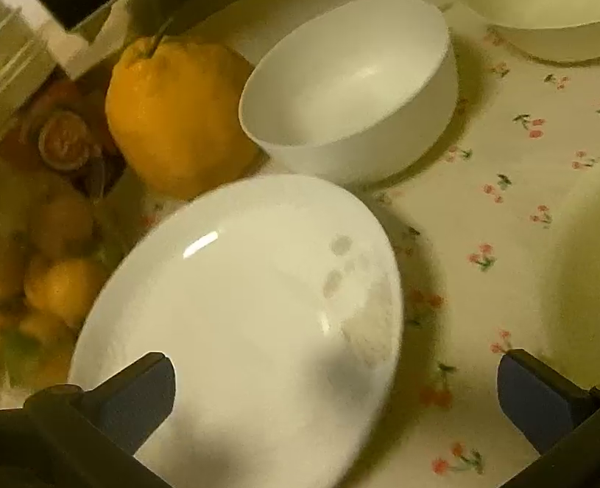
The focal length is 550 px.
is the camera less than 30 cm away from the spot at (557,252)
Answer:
Yes
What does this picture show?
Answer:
A robot gripper's dark jaws reach toward a white plate on a cherry-patterned tablecloth, with a white bowl and an orange citrus fruit nearby.
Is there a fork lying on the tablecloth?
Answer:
No, there's no fork in view.
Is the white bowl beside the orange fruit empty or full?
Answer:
The white bowl is empty.
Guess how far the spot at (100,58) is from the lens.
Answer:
Roughly 37.0 cm
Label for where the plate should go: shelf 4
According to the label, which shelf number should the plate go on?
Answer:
The plate should go on shelf 4.
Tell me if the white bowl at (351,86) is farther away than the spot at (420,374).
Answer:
Yes
